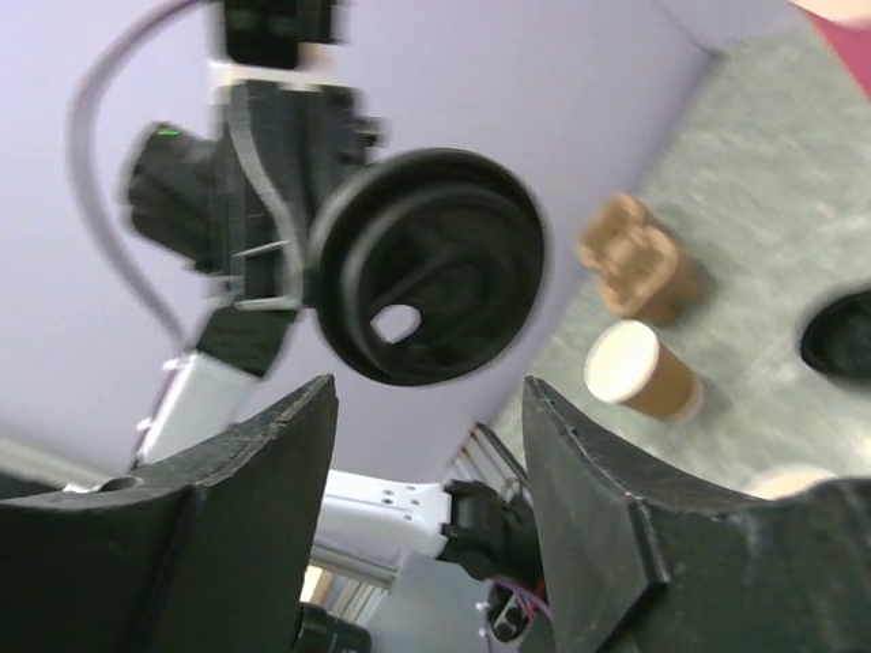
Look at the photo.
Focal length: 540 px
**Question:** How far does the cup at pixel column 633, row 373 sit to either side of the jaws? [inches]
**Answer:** Roughly 7.4 in to the right.

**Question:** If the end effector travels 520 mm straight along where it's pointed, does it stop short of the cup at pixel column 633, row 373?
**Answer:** no

